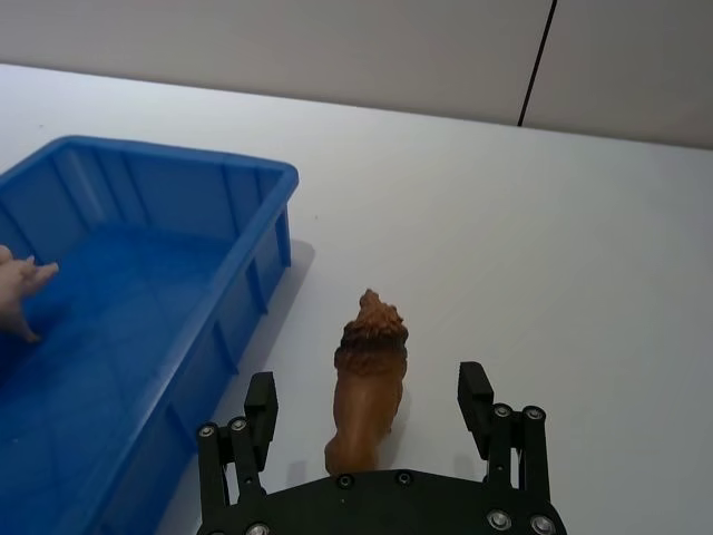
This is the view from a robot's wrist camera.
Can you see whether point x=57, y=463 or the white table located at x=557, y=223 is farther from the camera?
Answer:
white table located at x=557, y=223
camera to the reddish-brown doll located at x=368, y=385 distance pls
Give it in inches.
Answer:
7.4
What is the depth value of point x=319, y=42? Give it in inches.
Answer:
18.7
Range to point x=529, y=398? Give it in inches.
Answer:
9.9
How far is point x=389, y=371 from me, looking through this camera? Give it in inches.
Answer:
7.6
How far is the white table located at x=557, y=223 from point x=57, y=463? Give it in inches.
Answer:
14.8
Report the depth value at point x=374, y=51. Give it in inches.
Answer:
18.4
